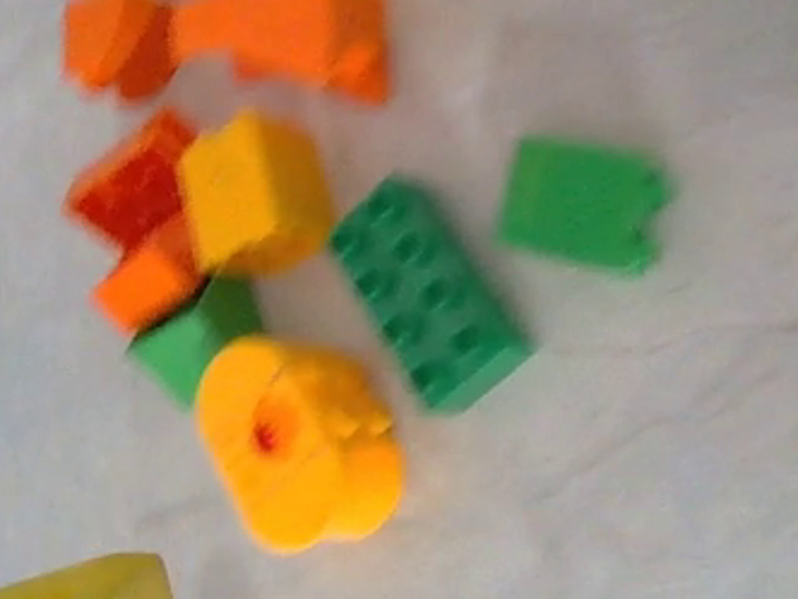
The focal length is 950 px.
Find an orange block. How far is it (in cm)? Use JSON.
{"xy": [304, 22], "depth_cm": 27.9}
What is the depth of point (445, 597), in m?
0.268
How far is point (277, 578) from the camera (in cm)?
29.7
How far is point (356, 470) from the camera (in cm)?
26.0
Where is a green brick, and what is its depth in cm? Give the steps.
Pixel: (438, 313)
Opposite edges: (361, 206), (487, 388)
Size in the image = √((487 - 361)² + (388 - 206)²) = 221 px
Real size ≈ 6.3 cm
Depth = focal length × real size / size in the image = 950 × 6.3 / 221 = 27.1 cm
